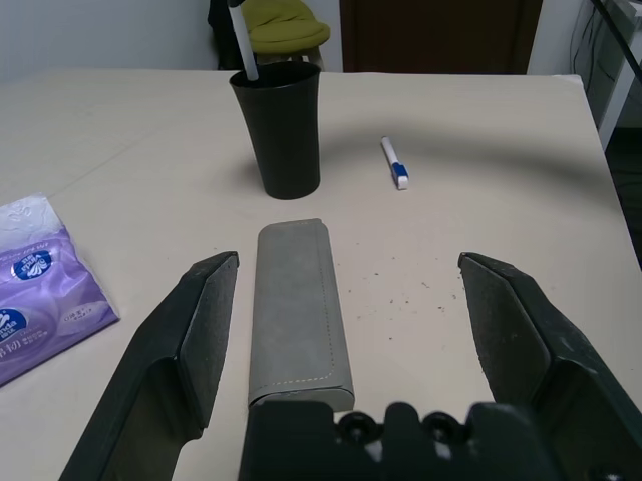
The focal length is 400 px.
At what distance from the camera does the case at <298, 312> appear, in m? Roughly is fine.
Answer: Approximately 0.25 meters.
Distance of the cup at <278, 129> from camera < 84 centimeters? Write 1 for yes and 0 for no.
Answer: 1
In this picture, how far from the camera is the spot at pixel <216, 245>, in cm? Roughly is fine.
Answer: Roughly 36 centimeters.
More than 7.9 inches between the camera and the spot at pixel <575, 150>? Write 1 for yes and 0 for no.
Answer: 1
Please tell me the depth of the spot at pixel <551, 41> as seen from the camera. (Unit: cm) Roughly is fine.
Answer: About 208 centimeters from the camera.
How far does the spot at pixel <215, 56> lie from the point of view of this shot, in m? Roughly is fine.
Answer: Estimated at 2.36 meters.
